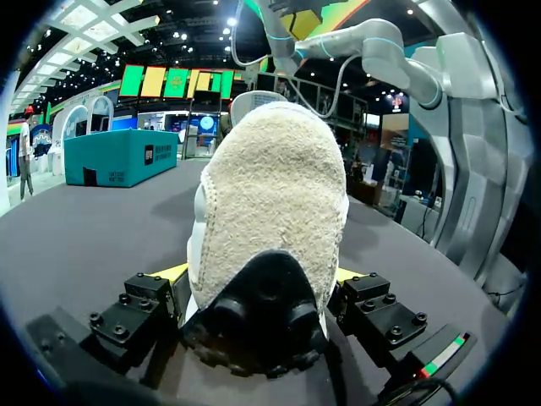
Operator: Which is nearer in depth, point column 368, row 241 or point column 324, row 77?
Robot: point column 368, row 241
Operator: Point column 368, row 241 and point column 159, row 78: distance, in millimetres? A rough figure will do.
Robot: 6403
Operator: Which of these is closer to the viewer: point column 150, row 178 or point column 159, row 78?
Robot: point column 150, row 178
